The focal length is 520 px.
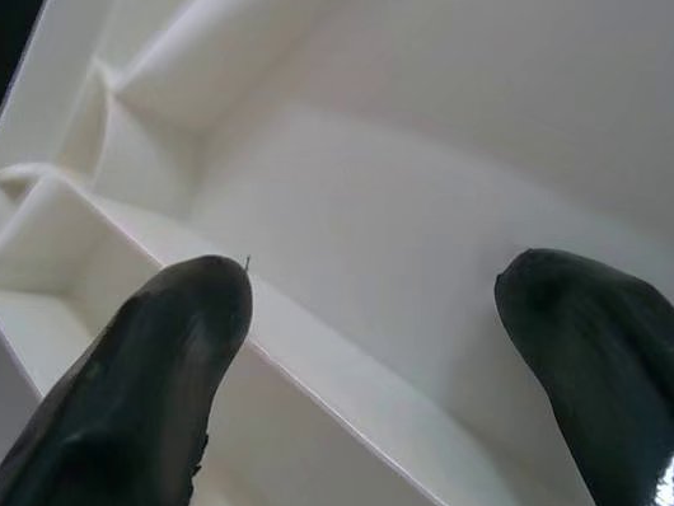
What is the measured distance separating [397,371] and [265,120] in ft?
0.266

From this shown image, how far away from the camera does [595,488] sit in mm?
72

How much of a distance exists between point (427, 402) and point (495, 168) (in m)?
0.053

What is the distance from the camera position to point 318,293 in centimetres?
13.3

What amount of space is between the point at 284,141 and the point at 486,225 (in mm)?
64

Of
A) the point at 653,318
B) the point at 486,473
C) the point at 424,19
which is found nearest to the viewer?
the point at 653,318

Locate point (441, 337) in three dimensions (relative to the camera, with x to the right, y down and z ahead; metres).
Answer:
(0.023, 0.018, 0.113)

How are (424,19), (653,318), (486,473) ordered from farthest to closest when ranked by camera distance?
(424,19) > (486,473) > (653,318)

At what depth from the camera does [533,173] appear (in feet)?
0.353

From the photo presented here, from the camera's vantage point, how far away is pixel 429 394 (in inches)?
4.42

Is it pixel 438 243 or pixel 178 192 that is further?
pixel 178 192

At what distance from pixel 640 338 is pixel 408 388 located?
5.8cm

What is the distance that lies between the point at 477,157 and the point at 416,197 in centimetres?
1.6

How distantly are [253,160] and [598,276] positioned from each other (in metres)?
0.101

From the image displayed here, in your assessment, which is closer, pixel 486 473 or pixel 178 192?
pixel 486 473

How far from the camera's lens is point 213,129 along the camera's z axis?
160 mm

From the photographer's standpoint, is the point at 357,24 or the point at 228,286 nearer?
the point at 228,286

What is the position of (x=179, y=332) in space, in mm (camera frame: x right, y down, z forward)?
(-22, 11, 72)

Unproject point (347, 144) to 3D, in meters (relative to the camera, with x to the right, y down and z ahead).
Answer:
(0.003, -0.028, 0.134)

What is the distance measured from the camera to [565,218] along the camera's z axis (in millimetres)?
102

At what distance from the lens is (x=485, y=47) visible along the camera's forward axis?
118 mm

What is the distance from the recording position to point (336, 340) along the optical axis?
12.6 cm

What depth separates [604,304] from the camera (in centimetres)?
7.1
